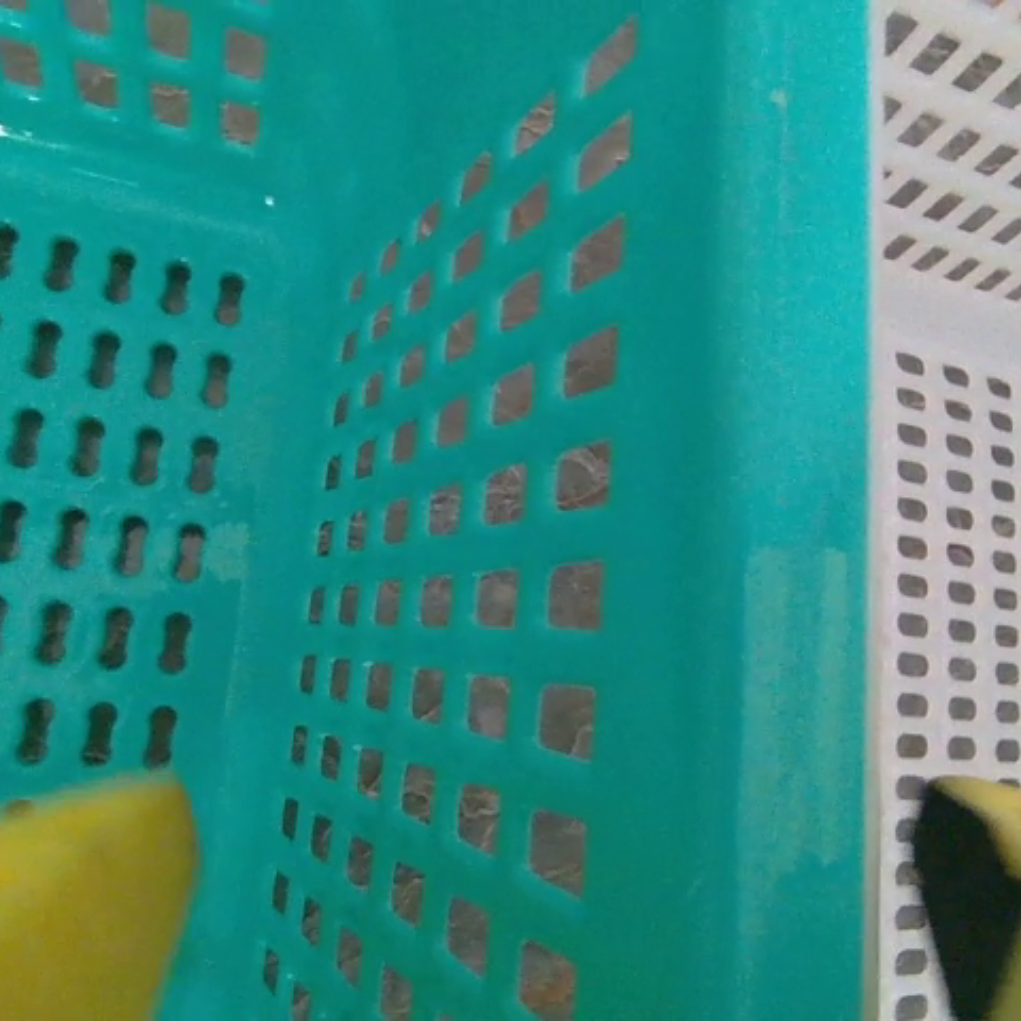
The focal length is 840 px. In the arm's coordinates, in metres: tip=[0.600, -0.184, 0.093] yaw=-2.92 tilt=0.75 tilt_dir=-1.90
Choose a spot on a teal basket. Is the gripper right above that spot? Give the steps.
Teal basket: pixel (802, 426)
Going straight down, the gripper lands at: (549, 822)
Gap right in the picture ≈ -0.001 m
Gap up in the picture ≈ 0.034 m
Picture right, in the arm's axes = (cos(yaw), sin(yaw)) = (cos(-2.92), sin(-2.92)) = (-0.976, -0.220)
Picture up, in the arm's axes = (-sin(yaw), cos(yaw)) = (0.220, -0.976)
Move = gap right × picture right + gap up × picture up = -0.001 × (-0.976, -0.220) + 0.034 × (0.220, -0.976) = (0.008, -0.033) m
Target = tip + move = (0.600, -0.184) + (0.008, -0.033) = (0.608, -0.217) m
Length of the move = √(0.008² + (-0.033)²) = 0.034 m
Lined up (within 0.02 m)? 0.034 ≥ 0.02, so no
